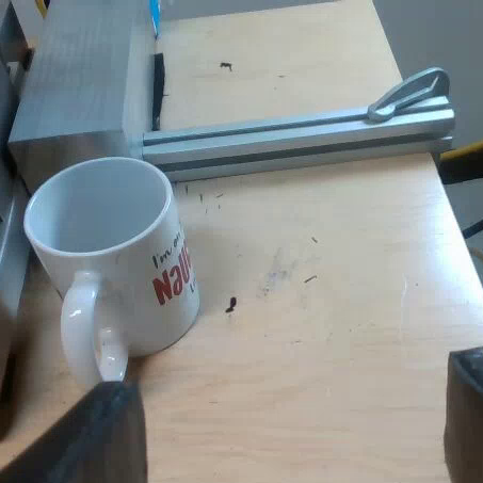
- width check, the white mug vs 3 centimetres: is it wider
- Yep.
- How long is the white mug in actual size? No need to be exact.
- 12 centimetres or so.
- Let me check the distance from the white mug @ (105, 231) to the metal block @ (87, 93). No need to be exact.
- Somewhere around 12 centimetres.
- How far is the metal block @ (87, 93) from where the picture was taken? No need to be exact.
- 47 centimetres from the camera.
